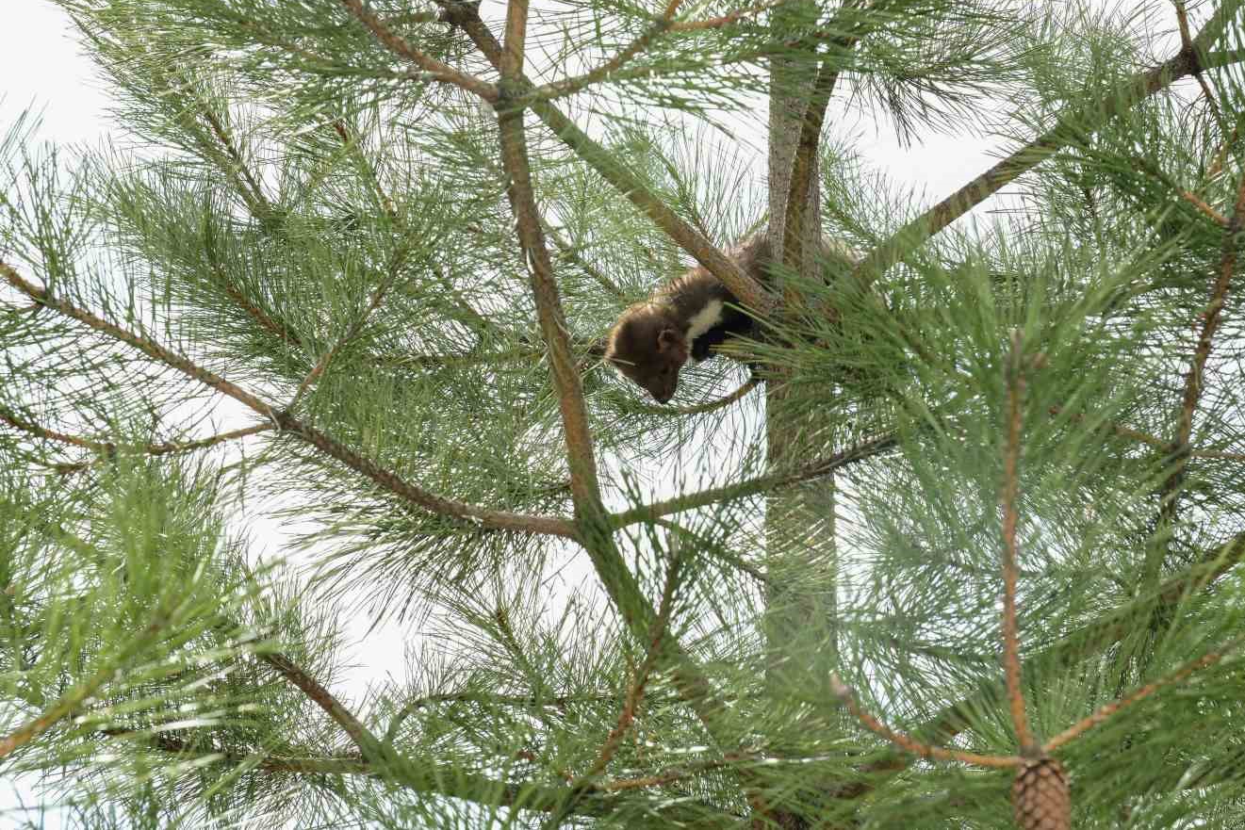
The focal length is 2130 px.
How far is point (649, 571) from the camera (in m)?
2.16
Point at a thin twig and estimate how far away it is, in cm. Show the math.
Location: (1009, 546)
Edge pixels: (1012, 333), (1022, 752)
Apparent size = √((1022 − 1012)² + (752 − 333)²) = 419 px
Actual size ≈ 36.2 cm
Distance from the camera = focal length × actual size / apparent size = 2130 × 36.2 / 419 = 184.0 cm
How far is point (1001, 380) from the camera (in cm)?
182.0
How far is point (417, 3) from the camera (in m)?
2.38
